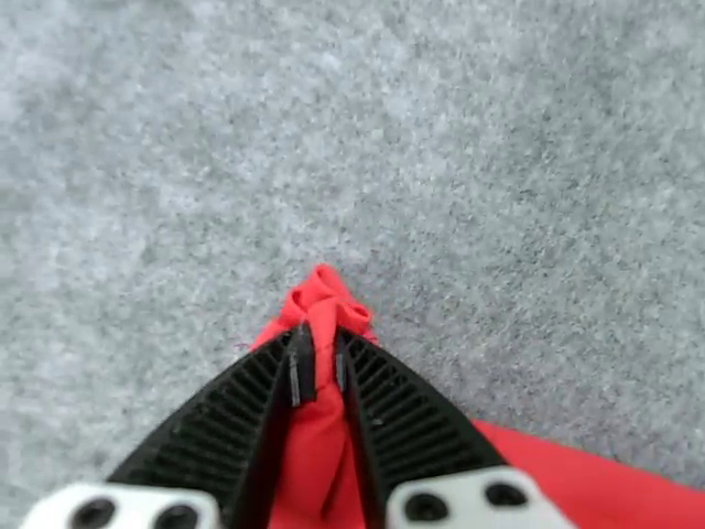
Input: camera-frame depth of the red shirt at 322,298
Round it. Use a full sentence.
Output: The depth of the red shirt at 322,298 is 12cm.
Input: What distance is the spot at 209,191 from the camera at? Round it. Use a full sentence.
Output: The range from the camera to the spot at 209,191 is 12cm.
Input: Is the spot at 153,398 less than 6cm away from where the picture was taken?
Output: no
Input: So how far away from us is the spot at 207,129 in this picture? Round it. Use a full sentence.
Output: The spot at 207,129 has a depth from the camera of 12cm.
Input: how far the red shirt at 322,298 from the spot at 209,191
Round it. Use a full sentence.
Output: The distance of the red shirt at 322,298 from the spot at 209,191 is about 4cm.
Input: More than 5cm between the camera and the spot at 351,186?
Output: yes
